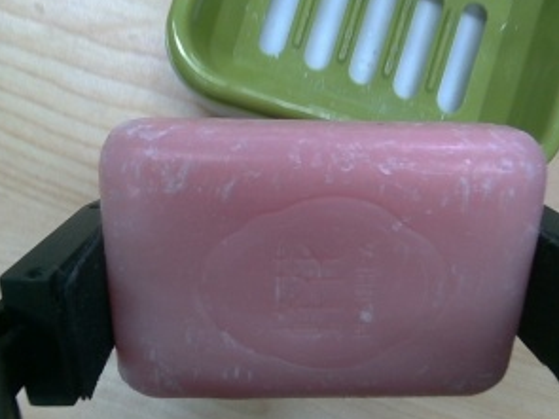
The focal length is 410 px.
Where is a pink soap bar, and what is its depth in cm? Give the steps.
Location: (321, 243)
Edge pixels: (107, 258), (531, 258)
Apparent size = 531 - 107 = 424 px
Physical size: about 7.6 cm
Depth = focal length * physical size / apparent size = 410 * 7.6 / 424 = 7.3 cm
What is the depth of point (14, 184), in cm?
15.8
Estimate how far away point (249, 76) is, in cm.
15.2
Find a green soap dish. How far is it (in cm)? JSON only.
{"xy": [364, 46], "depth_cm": 15.4}
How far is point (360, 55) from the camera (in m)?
0.154
